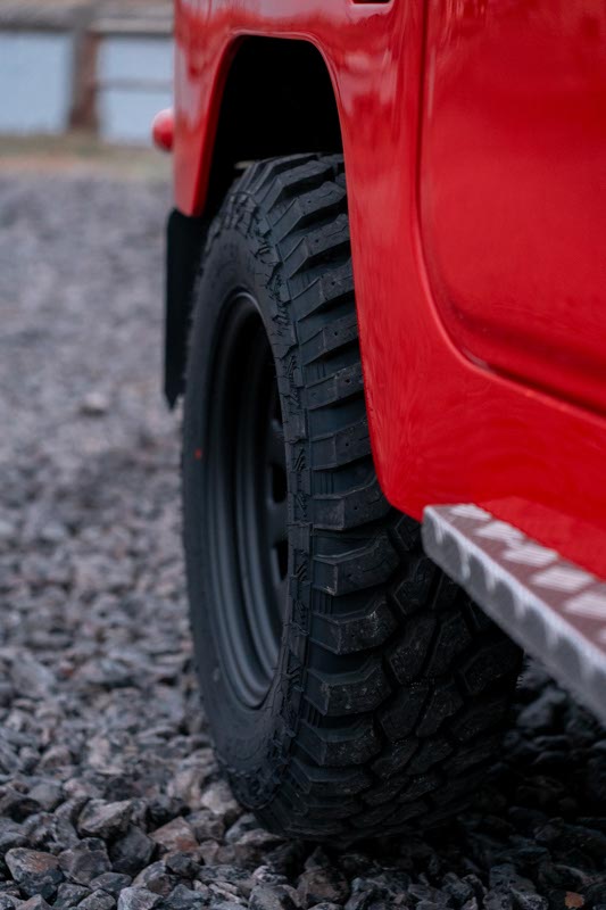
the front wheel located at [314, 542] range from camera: 178 cm
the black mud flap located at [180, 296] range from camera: 244 cm
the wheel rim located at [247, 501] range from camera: 222 cm
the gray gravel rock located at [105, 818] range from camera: 201 cm
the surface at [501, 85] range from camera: 156 cm
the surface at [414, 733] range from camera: 182 cm
